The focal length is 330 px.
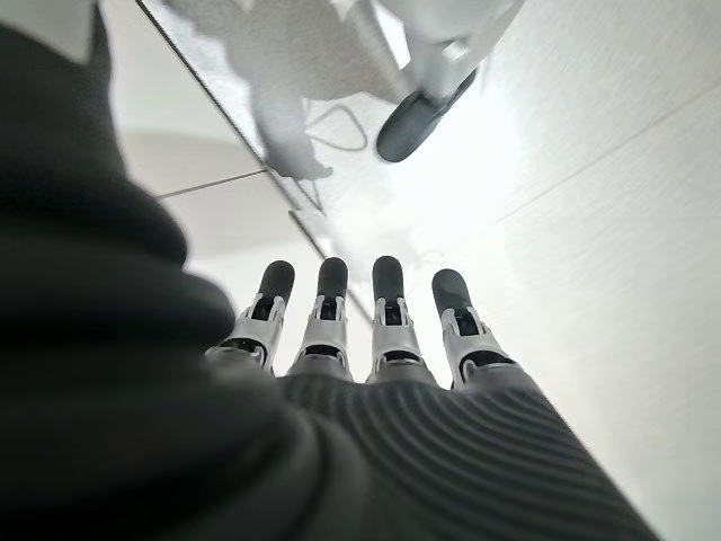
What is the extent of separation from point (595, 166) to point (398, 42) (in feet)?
1.146

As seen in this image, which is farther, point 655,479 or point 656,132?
point 655,479

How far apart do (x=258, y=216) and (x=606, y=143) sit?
52.0 cm

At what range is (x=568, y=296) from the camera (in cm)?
58.3

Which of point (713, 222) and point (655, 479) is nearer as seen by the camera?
point (713, 222)

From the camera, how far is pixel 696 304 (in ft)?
1.776

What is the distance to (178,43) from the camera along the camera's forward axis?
52.5 centimetres

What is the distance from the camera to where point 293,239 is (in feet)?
1.615

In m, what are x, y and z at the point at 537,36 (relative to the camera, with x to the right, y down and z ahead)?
(0.285, -0.329, 0.460)

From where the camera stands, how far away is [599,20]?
0.440 meters

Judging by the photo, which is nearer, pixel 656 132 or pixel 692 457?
pixel 656 132

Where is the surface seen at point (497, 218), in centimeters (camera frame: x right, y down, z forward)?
(27.5, -9.2, 55.8)

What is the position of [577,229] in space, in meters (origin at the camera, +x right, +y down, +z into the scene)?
(0.397, -0.071, 0.542)

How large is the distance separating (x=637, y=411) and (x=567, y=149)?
20.47 inches

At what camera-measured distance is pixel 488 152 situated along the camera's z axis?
52.4 centimetres

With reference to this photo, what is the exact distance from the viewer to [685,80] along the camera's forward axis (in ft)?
1.451

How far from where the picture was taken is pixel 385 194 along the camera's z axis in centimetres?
57.1

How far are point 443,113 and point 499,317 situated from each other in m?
0.371

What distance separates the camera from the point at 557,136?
0.499 metres

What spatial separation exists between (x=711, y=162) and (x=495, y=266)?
328mm

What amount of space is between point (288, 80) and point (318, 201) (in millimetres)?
192
